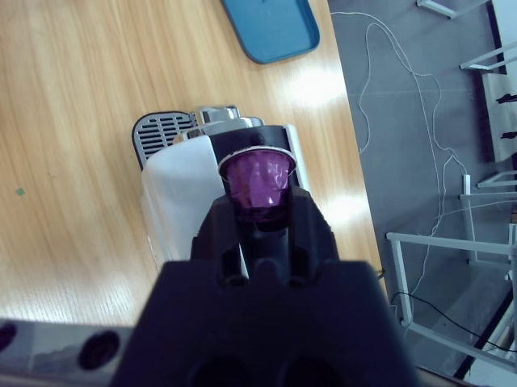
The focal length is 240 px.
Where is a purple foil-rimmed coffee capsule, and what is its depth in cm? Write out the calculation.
Location: (255, 171)
Opposite edges: (248, 148), (277, 206)
Span in pixels = sqrt((277 - 248)^2 + (206 - 148)^2) = 65 px
Actual span ≈ 3.2 cm
Distance = focal length * actual span / span in pixels = 240 * 3.2 / 65 = 11.8 cm
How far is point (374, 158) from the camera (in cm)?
160.9
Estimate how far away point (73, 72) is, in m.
0.266
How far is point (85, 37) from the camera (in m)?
0.272
